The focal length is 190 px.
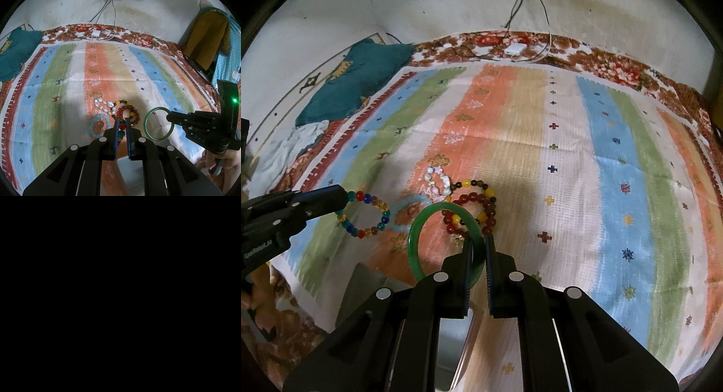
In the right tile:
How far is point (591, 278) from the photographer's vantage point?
0.19 m

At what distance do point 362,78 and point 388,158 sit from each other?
1.698ft

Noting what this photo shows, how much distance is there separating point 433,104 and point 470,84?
131mm

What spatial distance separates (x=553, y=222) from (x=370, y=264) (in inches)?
10.75

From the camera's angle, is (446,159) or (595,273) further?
(446,159)

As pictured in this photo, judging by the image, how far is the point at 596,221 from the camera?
22.8cm

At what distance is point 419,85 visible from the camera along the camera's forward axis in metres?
0.52

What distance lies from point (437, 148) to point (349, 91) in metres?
0.54

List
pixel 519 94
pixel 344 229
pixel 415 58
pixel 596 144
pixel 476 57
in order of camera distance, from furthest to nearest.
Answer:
pixel 415 58 > pixel 476 57 > pixel 519 94 > pixel 596 144 > pixel 344 229

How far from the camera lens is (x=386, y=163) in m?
0.33

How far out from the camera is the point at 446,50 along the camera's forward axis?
0.68 m

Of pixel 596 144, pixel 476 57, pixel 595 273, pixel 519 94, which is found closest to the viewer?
pixel 595 273

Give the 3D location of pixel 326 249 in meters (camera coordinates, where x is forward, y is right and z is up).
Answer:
(0.239, -0.283, -0.095)

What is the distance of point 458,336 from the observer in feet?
0.56

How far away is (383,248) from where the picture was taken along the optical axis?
0.24 meters

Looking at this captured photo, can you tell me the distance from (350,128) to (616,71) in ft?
3.38

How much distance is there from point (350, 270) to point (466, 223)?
23.6 centimetres

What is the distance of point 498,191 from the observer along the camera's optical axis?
10.83 inches

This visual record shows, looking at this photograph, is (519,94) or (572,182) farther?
(519,94)

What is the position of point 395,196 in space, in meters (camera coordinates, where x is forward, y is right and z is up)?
(0.289, -0.146, 0.002)

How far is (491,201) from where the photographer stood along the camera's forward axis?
0.27 m

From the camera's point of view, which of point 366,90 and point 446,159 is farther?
point 366,90

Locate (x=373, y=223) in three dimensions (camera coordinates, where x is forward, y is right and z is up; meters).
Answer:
(0.263, -0.174, -0.043)
